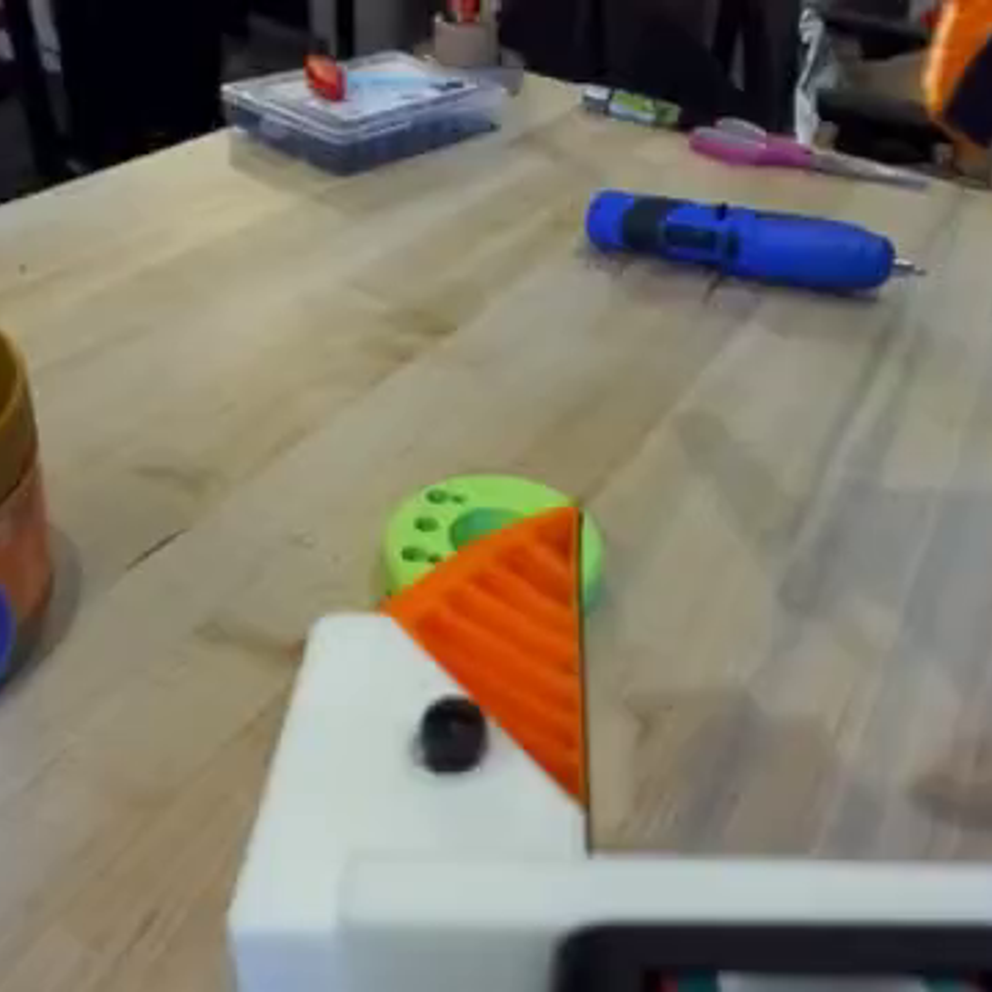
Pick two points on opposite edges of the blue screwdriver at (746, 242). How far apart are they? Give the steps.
Real size: about 24.6 cm
Edges: (585, 218), (917, 269)
Apparent size = sqrt((917 - 585)^2 + (269 - 218)^2) = 336 px
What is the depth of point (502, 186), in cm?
76.7
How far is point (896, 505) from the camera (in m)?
0.50
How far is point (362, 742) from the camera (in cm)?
15.5
